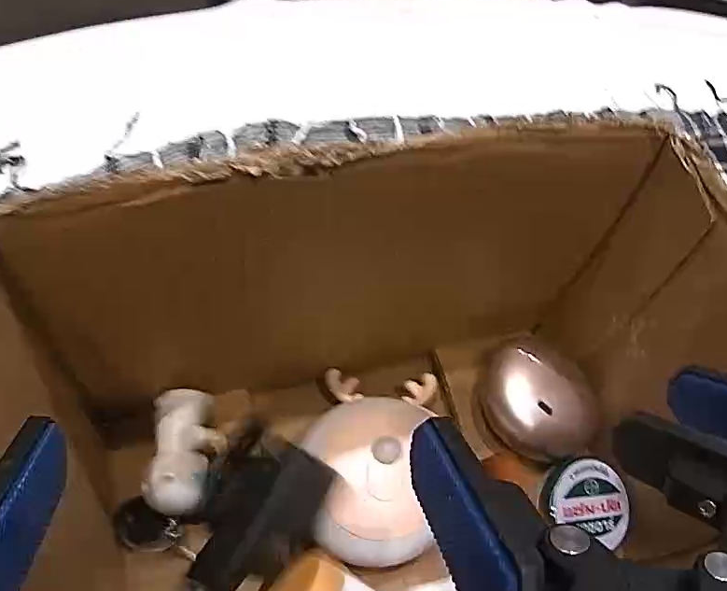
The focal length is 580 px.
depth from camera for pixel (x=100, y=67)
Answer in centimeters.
Roughly 37.7 centimeters
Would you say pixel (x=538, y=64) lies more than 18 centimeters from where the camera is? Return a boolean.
True
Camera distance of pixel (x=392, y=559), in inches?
Roughly 8.2 inches
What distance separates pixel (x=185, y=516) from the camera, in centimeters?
Roughly 20.4 centimeters
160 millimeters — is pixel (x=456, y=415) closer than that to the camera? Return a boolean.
False
